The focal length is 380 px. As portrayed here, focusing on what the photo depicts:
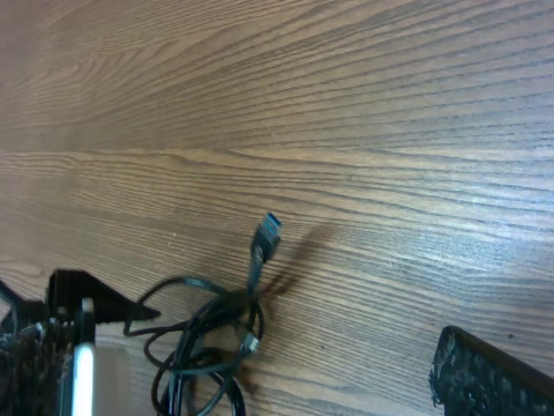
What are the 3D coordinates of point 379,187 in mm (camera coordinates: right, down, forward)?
(70, -14, 263)

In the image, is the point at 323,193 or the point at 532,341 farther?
the point at 323,193

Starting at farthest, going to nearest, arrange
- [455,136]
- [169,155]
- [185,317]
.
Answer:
[169,155], [185,317], [455,136]

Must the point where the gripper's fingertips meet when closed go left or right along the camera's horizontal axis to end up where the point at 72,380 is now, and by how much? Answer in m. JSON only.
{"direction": "left", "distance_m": 0.078}

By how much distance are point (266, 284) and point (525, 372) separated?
9.42 inches

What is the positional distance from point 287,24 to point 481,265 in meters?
0.238

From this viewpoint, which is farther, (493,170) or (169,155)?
(169,155)

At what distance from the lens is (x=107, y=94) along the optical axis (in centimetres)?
44.9

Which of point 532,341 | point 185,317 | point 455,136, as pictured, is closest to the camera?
point 532,341

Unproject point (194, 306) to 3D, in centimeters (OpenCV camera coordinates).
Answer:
(-7.6, 9.0, 33.8)

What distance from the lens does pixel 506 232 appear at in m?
0.222

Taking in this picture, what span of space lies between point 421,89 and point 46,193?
19.20 inches

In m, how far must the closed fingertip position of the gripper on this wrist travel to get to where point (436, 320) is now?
0.178

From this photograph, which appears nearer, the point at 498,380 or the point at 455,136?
the point at 498,380

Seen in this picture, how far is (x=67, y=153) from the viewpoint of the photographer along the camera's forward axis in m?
0.483

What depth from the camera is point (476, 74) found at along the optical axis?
0.240m

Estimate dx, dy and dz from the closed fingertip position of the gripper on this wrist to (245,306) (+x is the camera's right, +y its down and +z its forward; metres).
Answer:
(-0.021, 0.047, 0.213)

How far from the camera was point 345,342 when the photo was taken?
26.3 centimetres

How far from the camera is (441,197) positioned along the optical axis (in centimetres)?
24.2

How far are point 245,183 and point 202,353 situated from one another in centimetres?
15.2

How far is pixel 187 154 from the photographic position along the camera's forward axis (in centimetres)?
36.4

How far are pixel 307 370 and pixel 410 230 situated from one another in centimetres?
12.5

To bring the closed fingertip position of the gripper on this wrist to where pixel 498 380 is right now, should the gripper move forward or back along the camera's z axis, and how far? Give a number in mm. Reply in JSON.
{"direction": "back", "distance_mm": 21}

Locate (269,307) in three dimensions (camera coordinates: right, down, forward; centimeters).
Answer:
(-0.6, 7.9, 29.8)

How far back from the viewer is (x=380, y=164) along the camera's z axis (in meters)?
0.264

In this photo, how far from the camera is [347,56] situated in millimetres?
286

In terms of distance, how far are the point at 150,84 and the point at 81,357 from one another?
329 mm
